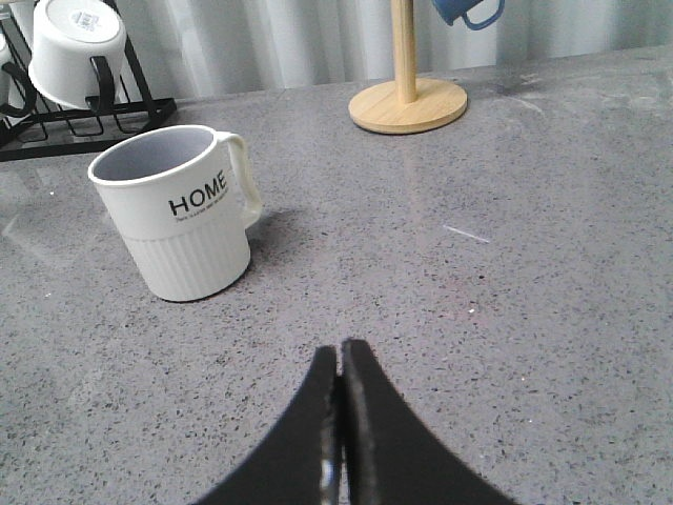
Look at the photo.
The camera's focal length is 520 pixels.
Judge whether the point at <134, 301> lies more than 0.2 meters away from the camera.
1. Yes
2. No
1

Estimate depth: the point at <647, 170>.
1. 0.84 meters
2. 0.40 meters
2

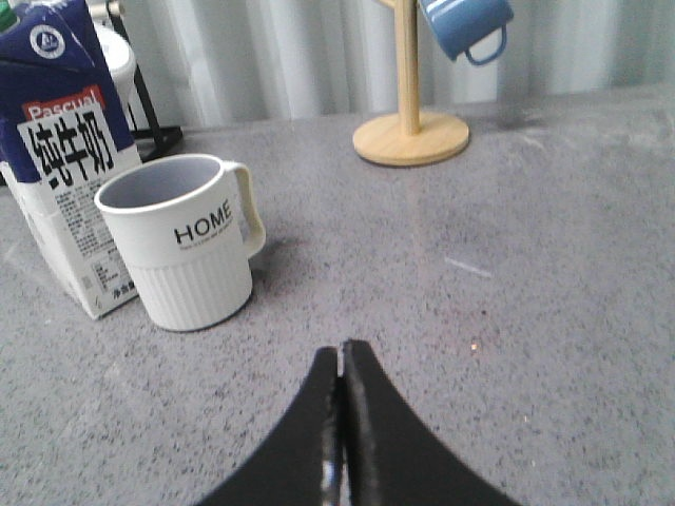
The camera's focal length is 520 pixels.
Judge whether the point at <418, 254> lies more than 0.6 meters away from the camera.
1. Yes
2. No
2

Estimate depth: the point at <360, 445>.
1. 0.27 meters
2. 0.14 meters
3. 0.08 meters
3

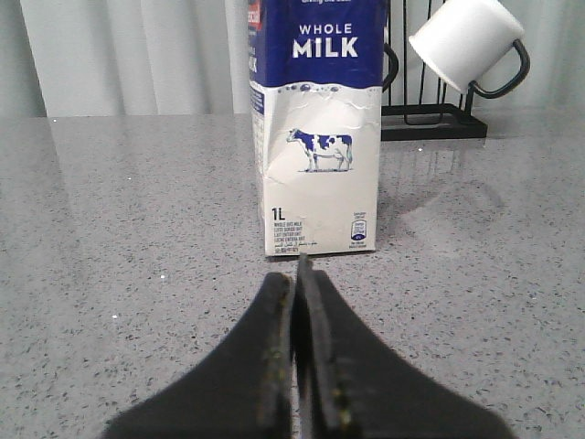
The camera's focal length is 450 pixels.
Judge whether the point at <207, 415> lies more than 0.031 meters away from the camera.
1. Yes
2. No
1

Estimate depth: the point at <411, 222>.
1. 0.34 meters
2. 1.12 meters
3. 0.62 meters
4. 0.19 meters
1

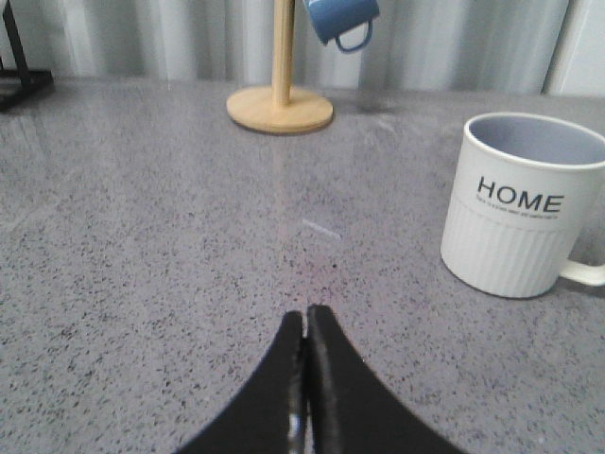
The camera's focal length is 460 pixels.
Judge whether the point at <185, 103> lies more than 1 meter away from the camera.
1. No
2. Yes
1

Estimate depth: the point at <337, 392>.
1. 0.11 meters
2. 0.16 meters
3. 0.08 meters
3

